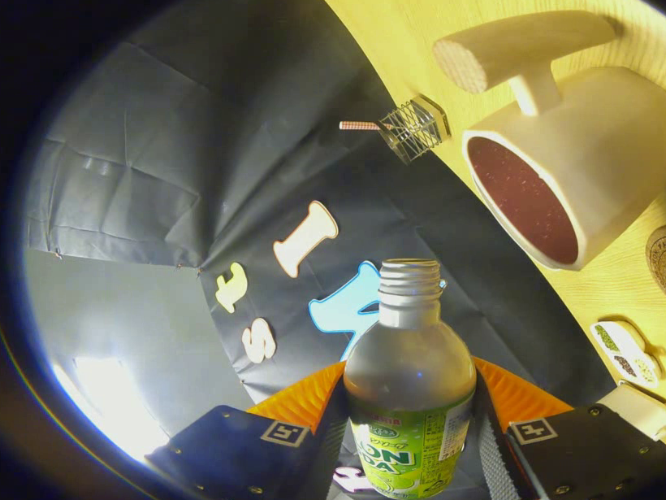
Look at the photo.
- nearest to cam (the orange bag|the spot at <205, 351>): not in this picture
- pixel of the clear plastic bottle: not in view
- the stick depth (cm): 37.5
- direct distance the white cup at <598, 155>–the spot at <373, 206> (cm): 69.8
